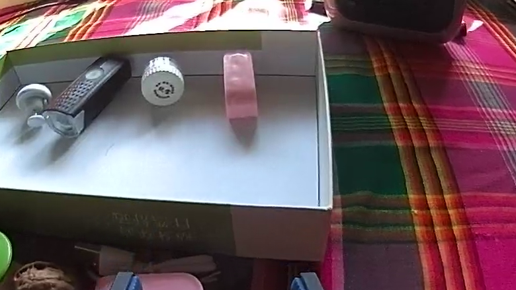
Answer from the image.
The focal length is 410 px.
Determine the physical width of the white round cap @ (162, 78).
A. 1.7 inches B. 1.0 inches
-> B. 1.0 inches
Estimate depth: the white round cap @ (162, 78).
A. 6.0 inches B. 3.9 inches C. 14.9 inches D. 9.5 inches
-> D. 9.5 inches
